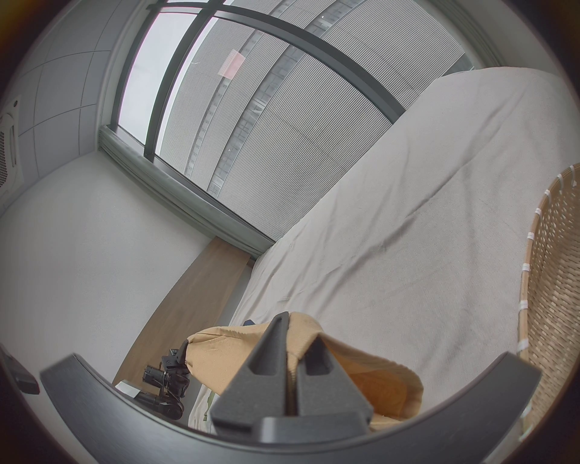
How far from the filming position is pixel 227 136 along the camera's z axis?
1.041 m

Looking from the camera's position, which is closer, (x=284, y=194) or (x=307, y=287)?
(x=307, y=287)

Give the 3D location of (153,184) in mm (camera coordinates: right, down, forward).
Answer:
(-1276, -451, 1144)

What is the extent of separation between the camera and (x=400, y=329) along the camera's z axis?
0.186m

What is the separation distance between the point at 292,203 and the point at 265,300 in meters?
0.786

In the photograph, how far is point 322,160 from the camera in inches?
40.45

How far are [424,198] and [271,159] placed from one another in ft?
3.372

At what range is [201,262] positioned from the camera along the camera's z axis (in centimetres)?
116.9

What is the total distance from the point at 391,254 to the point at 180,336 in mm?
1171

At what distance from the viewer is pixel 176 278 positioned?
1.005 metres

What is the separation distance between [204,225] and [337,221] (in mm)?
1205

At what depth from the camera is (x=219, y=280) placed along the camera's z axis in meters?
1.154

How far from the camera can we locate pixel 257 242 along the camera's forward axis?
54.22 inches

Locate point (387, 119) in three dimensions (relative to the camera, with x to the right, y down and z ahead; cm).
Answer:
(64.6, -74.6, 77.9)

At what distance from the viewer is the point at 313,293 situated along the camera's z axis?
447 millimetres

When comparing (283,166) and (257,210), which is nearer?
(283,166)

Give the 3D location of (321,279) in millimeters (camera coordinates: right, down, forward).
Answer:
(97, 141, 454)

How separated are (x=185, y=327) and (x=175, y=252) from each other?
622 millimetres

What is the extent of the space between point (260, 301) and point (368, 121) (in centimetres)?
127.2

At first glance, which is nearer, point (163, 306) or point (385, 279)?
point (385, 279)

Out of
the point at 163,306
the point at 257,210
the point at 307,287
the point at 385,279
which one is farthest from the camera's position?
the point at 257,210

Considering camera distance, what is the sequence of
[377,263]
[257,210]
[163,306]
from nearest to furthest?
1. [377,263]
2. [163,306]
3. [257,210]

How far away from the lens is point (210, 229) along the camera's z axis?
4.380 ft
